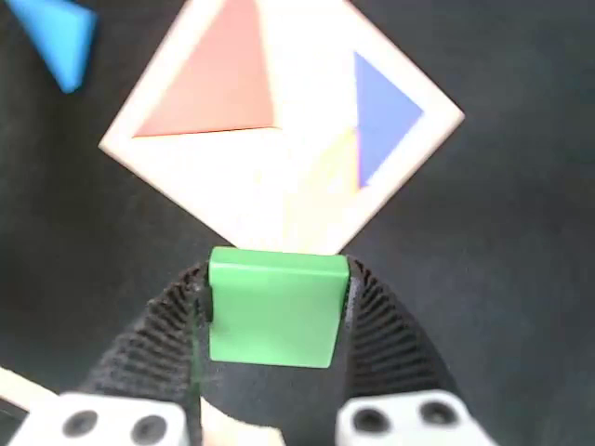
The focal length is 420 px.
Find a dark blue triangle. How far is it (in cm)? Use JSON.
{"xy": [381, 111], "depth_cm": 20.3}
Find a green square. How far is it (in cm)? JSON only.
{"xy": [274, 308], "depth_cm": 12.6}
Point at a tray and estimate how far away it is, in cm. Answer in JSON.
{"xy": [116, 143], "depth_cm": 20.7}
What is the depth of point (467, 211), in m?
0.220
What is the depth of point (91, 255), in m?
0.227
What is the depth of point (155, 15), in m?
0.192
